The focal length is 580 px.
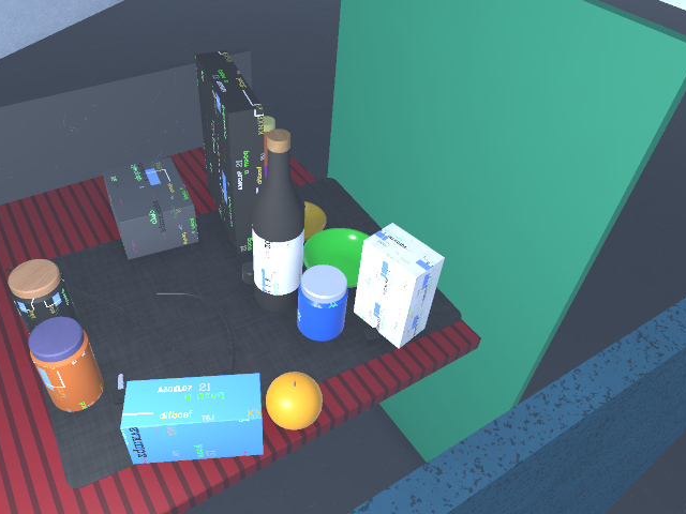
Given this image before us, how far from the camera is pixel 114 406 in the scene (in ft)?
2.507

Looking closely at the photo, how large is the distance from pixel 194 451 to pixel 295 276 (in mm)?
292

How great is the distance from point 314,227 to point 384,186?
336 mm

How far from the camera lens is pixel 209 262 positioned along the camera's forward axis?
0.976m

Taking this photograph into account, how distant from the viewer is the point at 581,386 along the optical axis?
277 mm

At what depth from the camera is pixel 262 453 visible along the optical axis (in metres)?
0.733

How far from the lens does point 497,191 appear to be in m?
1.048

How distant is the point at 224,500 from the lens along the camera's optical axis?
1511 mm

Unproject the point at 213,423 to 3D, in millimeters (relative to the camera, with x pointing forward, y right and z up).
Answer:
(668, -152, -196)

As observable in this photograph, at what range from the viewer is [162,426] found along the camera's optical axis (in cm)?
65.8

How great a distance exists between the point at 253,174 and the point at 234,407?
1.237ft

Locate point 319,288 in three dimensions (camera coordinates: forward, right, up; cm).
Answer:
(81.6, -3.3, -4.5)

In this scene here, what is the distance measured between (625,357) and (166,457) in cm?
58.6

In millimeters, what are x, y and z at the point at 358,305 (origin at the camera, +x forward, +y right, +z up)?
(904, 23, -76)

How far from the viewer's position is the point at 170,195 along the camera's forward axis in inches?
38.08

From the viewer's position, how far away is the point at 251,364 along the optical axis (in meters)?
0.834

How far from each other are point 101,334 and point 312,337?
0.319m

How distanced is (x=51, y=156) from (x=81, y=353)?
0.596 m
